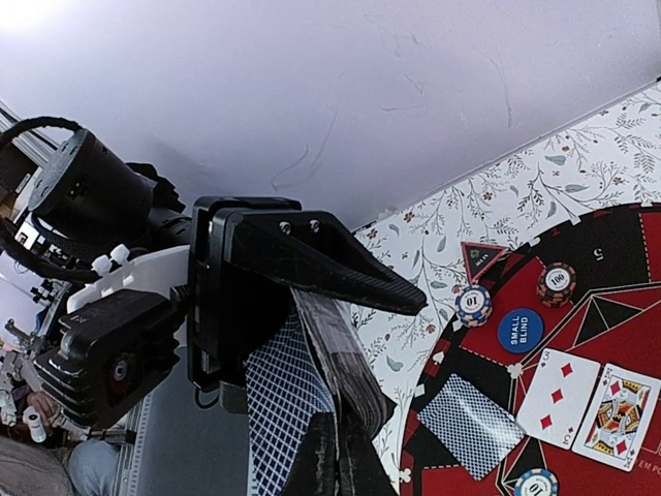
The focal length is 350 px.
What's the range from the camera to the surface at (133, 438), in cm? Answer in JSON.
=> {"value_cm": 59.9}
Is the surface at (33, 280) or the surface at (493, 424) the nearer one? Answer in JSON.
=> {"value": "surface at (493, 424)"}
How far apart are the surface at (308, 120) and the surface at (29, 304) in real space, point to point, in cm? Answer in JSON.
=> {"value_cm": 356.3}
Which one is closer to the lens, the surface at (308, 120) or the surface at (453, 49), in this image? Answer in JSON.
=> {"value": "surface at (453, 49)"}
